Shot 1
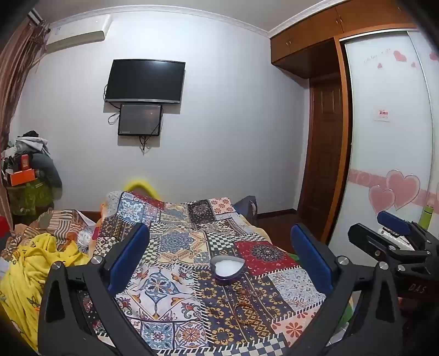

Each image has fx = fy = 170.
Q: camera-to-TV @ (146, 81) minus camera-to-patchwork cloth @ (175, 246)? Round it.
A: 73 cm
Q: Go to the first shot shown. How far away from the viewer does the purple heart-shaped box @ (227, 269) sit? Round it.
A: 42 cm
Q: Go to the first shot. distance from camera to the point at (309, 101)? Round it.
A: 198 cm
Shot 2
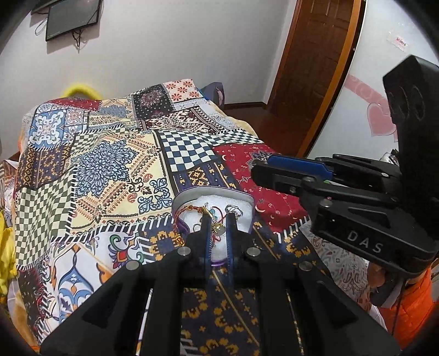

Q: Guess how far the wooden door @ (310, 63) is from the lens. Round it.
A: 128 cm
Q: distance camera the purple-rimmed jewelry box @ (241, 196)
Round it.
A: 21 cm
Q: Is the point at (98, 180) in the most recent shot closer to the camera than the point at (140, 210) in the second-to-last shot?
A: yes
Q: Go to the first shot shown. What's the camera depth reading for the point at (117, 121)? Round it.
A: 130 cm
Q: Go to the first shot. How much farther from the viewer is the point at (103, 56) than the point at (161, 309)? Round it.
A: 80 cm
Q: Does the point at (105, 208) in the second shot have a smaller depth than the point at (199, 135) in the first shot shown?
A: yes
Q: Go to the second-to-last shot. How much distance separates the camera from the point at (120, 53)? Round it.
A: 111 cm
